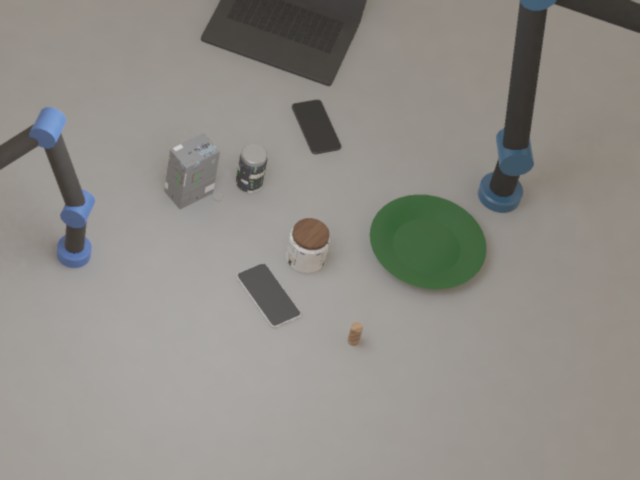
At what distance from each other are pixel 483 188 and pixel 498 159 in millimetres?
98

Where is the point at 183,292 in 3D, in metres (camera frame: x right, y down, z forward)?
(-0.294, 0.113, 4.449)

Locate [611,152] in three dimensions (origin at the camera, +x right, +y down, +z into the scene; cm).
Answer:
(68.9, -20.7, 487.8)

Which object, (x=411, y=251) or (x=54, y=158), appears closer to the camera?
(x=54, y=158)

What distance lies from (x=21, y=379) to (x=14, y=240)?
1.178 ft

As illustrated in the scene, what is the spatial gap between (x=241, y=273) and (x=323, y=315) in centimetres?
20.2

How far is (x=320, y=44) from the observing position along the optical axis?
4.93m

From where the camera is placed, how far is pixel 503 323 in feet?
14.85

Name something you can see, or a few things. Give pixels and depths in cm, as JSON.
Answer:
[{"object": "phone", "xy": [268, 295], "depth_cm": 446.7}, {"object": "box", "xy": [191, 171], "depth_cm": 449.3}]

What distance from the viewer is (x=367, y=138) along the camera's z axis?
4.79 m

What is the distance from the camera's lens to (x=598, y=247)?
15.406 ft

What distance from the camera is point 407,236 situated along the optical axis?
462.8cm

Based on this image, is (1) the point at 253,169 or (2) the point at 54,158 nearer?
(2) the point at 54,158

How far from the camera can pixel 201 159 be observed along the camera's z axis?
14.725ft

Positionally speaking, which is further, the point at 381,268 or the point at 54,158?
the point at 381,268

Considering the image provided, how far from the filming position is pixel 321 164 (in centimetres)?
472.4

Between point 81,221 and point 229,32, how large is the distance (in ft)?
2.64

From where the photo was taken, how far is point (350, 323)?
4.46 m
